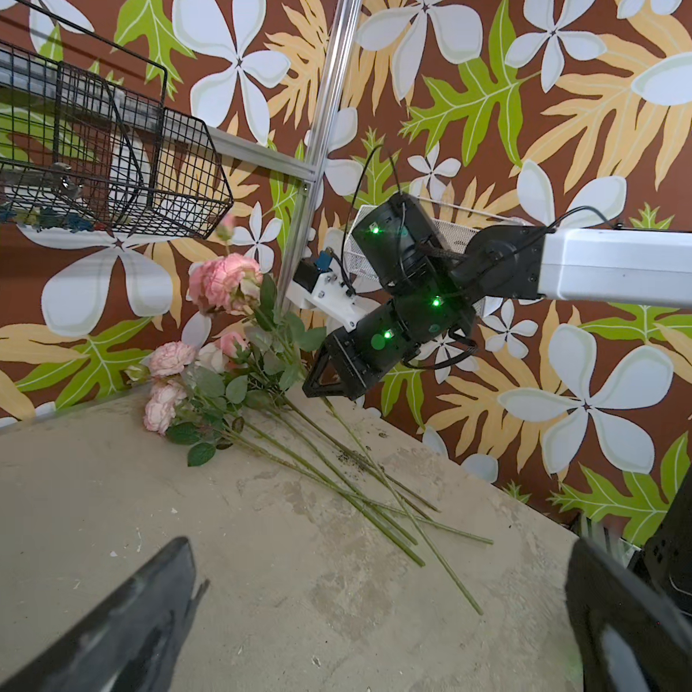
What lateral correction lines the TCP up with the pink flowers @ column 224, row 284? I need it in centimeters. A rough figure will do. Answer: left by 19
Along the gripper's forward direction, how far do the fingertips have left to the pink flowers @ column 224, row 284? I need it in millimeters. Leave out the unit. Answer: 383
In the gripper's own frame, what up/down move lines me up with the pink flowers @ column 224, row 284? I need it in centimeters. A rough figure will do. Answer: down by 6
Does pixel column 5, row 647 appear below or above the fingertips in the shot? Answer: below
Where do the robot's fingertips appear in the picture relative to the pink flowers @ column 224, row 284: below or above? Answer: below
